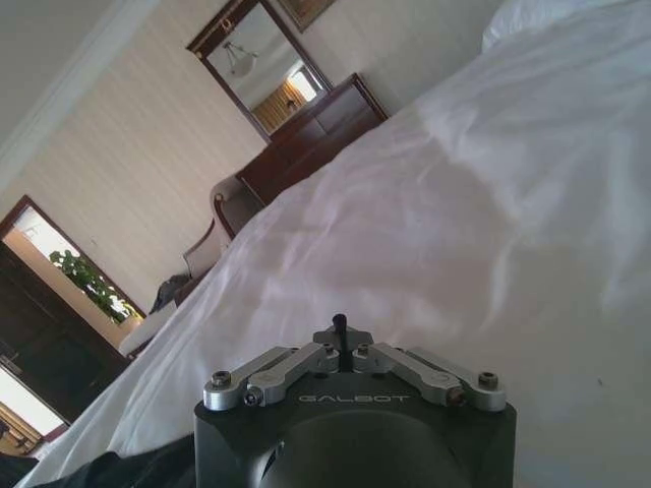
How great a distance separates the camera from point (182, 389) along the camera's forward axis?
0.401 metres

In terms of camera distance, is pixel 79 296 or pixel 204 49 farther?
pixel 79 296

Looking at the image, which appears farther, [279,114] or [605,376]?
[279,114]

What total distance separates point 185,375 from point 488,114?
440 millimetres

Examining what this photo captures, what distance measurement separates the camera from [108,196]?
387.1cm

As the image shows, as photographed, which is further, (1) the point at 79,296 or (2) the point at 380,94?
(1) the point at 79,296

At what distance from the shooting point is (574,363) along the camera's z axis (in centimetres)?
15.2

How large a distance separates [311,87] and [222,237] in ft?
4.541

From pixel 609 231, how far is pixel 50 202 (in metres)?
4.793

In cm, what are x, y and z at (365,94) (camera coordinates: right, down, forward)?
(29.8, -104.5, 272.3)

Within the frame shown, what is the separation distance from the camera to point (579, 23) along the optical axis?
1.813 feet

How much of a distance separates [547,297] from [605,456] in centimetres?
8.3

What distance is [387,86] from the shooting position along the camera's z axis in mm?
3114

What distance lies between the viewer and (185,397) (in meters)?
0.385

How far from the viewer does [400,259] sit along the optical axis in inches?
12.66

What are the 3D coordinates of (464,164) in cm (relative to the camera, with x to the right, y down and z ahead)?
(14.4, -8.4, 40.4)

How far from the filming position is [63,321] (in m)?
4.519

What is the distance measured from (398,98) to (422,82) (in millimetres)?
210

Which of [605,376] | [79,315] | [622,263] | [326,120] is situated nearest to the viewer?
[605,376]

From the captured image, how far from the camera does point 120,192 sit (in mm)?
3835

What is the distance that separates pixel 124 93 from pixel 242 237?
2955 mm

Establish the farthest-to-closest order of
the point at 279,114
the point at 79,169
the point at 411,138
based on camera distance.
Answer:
1. the point at 79,169
2. the point at 279,114
3. the point at 411,138

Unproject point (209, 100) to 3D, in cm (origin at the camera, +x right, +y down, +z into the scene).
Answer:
(-95.6, -124.3, 336.6)
